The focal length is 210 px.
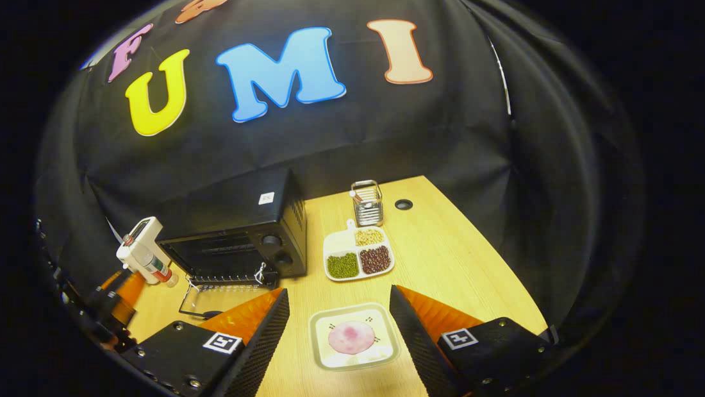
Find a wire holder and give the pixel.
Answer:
[368, 202]

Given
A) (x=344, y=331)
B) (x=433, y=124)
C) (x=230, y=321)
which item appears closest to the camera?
(x=230, y=321)

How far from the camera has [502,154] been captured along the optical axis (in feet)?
2.219

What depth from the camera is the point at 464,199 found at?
77.6cm

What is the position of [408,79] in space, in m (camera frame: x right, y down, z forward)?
(0.177, -0.406, 0.506)

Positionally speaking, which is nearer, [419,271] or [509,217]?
[419,271]

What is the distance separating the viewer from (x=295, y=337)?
294mm

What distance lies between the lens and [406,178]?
71.4 centimetres

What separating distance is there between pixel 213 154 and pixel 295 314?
0.559m

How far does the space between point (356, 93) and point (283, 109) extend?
0.211 meters

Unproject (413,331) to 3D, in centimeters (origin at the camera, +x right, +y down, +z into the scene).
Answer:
(3.6, 8.4, 8.9)

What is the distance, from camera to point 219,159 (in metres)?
0.531

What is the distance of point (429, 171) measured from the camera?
28.18 inches

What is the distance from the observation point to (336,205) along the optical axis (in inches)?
26.73

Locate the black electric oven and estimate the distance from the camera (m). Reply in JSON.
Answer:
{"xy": [241, 234], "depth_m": 0.332}

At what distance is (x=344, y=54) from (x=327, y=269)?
0.638 meters

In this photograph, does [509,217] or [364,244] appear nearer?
[364,244]

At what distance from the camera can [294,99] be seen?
1.607 feet

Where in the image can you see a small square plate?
(354, 361)

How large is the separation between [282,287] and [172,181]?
1.858 feet
